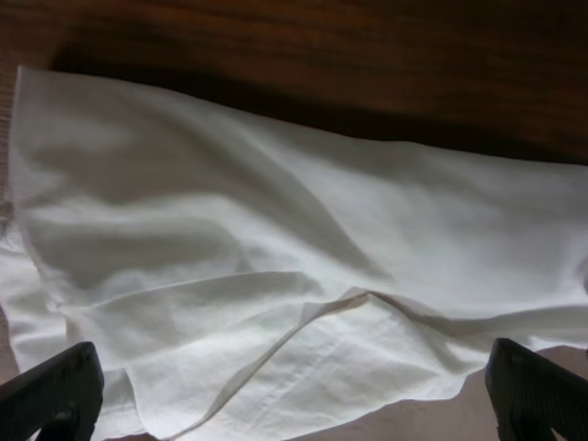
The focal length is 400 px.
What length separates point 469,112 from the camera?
162mm

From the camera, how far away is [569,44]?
154mm

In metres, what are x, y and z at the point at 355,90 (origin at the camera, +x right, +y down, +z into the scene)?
(0.024, -0.050, 0.151)

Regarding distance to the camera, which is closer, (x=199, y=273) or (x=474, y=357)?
(x=199, y=273)

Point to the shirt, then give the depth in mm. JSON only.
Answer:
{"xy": [271, 245], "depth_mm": 151}

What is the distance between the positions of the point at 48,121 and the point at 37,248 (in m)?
0.04

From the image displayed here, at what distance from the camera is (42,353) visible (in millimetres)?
172

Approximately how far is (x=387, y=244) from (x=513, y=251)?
60 millimetres

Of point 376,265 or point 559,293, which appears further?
point 559,293

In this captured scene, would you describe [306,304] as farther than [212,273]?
Yes

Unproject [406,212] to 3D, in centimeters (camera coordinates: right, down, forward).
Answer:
(4.4, -0.3, 15.7)

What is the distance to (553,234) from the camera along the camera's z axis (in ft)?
0.57

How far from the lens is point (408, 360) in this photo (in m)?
0.19

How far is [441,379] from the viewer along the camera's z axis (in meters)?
0.20

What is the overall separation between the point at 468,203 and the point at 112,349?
15.4cm

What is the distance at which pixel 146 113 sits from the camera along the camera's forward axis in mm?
130

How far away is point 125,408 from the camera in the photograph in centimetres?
18.4

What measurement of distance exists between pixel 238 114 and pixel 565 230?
5.97 inches
